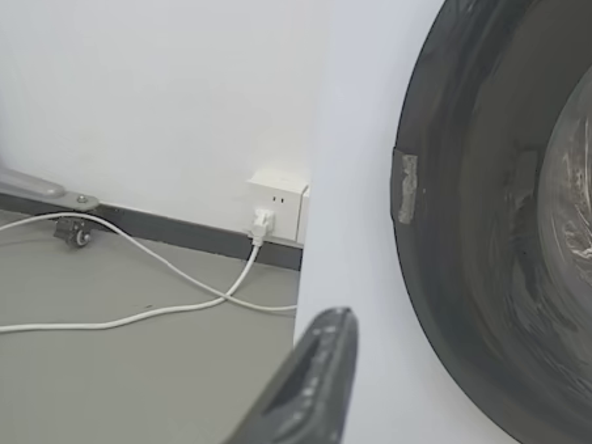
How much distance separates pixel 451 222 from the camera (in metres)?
0.424

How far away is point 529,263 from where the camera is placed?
1.433 ft

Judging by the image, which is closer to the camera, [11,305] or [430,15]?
[430,15]

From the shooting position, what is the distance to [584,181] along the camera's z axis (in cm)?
43.3

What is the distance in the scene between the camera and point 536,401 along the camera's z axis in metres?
0.460

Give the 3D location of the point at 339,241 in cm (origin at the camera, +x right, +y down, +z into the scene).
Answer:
(3.1, 1.4, 48.4)

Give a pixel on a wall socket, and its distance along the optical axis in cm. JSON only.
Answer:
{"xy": [274, 203], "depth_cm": 120.4}

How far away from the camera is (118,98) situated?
1.207 m

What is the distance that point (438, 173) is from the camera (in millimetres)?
412

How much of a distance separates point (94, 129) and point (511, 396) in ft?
3.162

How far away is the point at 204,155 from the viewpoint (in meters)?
1.217

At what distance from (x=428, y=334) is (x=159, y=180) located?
0.883 metres

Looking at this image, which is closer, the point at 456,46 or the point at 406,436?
the point at 456,46

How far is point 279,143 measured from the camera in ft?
3.808

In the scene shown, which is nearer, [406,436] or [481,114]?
[481,114]

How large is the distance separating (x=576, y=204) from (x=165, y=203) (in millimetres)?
951

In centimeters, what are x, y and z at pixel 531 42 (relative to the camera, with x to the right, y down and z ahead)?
(13.6, -10.9, 37.3)

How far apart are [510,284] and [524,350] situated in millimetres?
55
